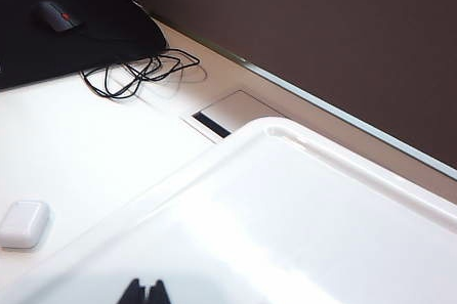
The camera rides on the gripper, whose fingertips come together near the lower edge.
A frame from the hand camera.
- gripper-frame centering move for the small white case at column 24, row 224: 16.8 cm to the left, then 25.9 cm down
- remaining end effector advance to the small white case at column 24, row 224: 28.2 cm
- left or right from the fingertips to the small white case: Left
